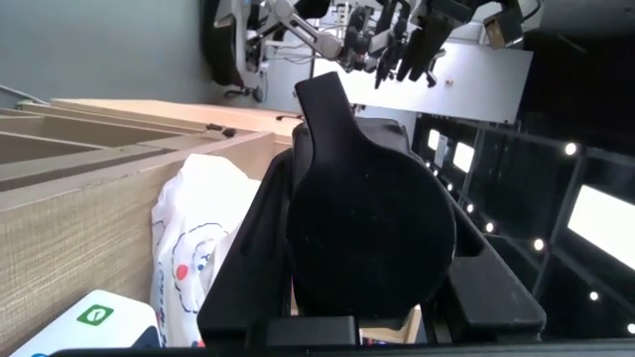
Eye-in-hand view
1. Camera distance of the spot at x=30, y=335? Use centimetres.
Around 20.2 centimetres.
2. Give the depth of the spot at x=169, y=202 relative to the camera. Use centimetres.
Around 31.8 centimetres.
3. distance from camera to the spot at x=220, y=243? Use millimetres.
Around 310 millimetres.
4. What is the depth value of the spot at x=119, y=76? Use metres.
Around 1.210 metres.
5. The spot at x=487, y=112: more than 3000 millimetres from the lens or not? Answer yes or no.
Yes.
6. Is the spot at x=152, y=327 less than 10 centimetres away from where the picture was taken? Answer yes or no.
No.
